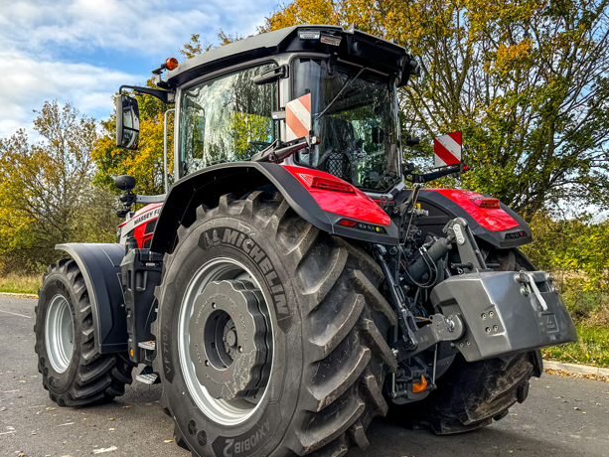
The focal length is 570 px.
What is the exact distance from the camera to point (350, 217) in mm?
2881

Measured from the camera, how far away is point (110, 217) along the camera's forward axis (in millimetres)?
28918

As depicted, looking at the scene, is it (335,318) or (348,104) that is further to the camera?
(348,104)

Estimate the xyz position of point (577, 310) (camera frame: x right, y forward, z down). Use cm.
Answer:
(495, 1043, 149)

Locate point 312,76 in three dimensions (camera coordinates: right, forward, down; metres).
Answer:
(0.05, 3.73, -0.99)

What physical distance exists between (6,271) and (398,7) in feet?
97.6

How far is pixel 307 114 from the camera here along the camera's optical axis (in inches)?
134

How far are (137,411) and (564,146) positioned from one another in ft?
32.9

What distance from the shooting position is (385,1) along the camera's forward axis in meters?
12.3

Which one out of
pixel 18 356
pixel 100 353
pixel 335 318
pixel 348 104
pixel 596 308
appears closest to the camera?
pixel 335 318

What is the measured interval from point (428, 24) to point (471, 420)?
9904mm

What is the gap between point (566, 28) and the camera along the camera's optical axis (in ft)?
36.0

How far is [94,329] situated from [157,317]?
133 centimetres

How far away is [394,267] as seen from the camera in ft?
11.2

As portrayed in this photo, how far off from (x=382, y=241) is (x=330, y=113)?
1.23 metres

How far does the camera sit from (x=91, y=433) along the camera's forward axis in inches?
168

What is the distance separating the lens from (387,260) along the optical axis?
3.43 meters

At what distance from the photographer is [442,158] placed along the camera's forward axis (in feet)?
15.1

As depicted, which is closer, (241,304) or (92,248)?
(241,304)

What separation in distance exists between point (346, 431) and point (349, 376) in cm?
31

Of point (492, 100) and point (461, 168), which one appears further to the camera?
point (492, 100)

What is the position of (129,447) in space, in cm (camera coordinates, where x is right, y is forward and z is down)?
(-121, 395, 152)

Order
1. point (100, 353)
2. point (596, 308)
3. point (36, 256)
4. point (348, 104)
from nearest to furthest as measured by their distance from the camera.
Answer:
point (348, 104)
point (100, 353)
point (596, 308)
point (36, 256)
